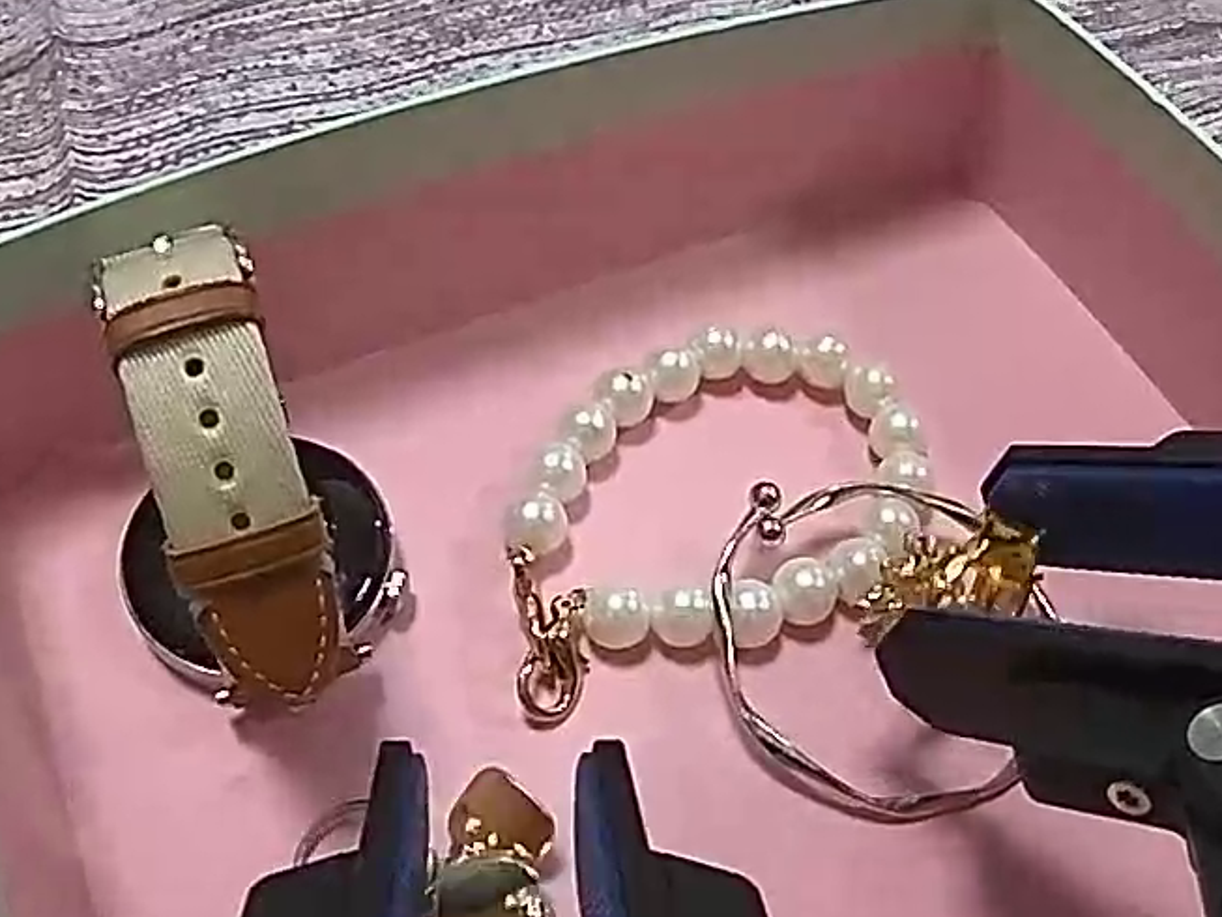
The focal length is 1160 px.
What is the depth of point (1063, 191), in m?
0.19
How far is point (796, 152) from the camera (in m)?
0.19
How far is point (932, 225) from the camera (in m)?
0.21
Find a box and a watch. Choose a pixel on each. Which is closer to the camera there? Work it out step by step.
Box: pixel (938, 178), depth ≈ 21.1 cm
Watch: pixel (272, 532), depth ≈ 12.1 cm
Compare the depths: 12.1 < 21.1
Answer: watch
